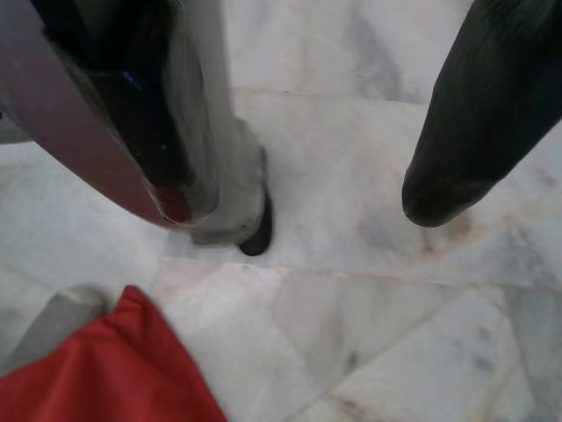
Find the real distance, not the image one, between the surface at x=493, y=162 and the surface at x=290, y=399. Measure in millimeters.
about 599 millimeters
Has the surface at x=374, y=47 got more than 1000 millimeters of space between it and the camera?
no
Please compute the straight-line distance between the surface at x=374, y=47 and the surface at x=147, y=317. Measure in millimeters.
about 616 millimeters
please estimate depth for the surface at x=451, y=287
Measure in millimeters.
about 597 millimeters
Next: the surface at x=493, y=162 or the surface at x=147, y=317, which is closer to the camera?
the surface at x=493, y=162
